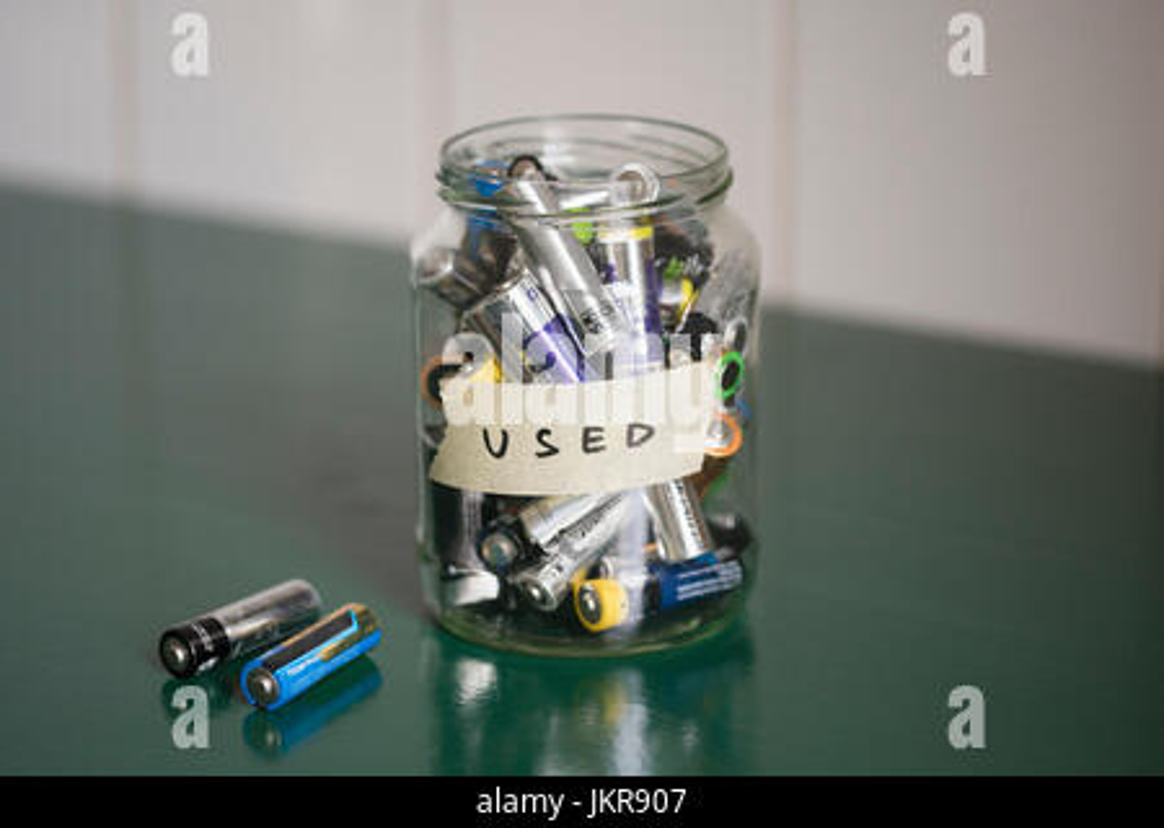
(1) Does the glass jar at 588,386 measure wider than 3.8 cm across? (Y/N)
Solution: Y
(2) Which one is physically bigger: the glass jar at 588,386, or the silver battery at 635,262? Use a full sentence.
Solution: Physically, out of the silver battery at 635,262 and the glass jar at 588,386, the larger is the glass jar.
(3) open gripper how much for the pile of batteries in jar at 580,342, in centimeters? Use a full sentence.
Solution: The pile of batteries in jar at 580,342 is approximately 7.3 cm in width.
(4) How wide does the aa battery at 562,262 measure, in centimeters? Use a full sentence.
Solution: The width of the aa battery at 562,262 is 1.2 cm.
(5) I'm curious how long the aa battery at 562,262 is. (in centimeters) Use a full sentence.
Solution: The estimate for the length of the aa battery at 562,262 is 4.8 cm.
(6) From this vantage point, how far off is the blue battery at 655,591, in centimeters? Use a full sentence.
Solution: The blue battery at 655,591 sits 64.3 cm from the camera.
